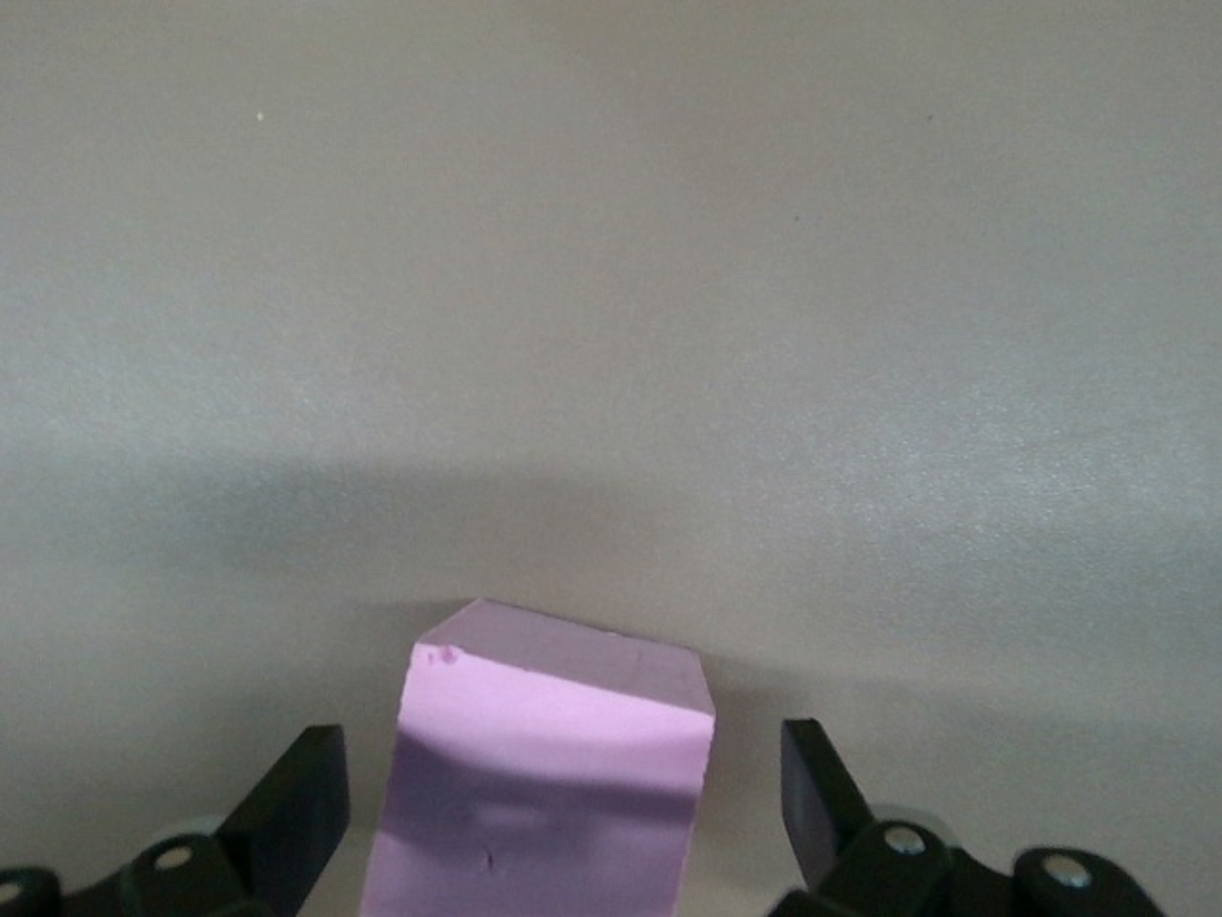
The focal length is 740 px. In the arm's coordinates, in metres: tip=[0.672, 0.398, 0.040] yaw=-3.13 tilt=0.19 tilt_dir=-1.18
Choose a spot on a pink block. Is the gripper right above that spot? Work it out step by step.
Pink block: pixel (545, 786)
Where the gripper would land: (566, 730)
Gap right in the picture ≈ -0.002 m
Gap up in the picture ≈ -0.007 m
Picture right, in the arm's axes = (cos(yaw), sin(yaw)) = (cos(-3.13), sin(-3.13)) = (-1.000, -0.012)
Picture up, in the arm's axes = (-sin(yaw), cos(yaw)) = (0.012, -1.000)
Move = gap right × picture right + gap up × picture up = -0.002 × (-1.000, -0.012) + (-0.007) × (0.012, -1.000) = (0.002, 0.007) m
Goal = tip + move = (0.672, 0.398) + (0.002, 0.007) = (0.674, 0.405) m
Length of the move = √(0.002² + 0.007²) = 0.007 m
Lined up (within 0.02 m)? 0.007 < 0.02, so yes
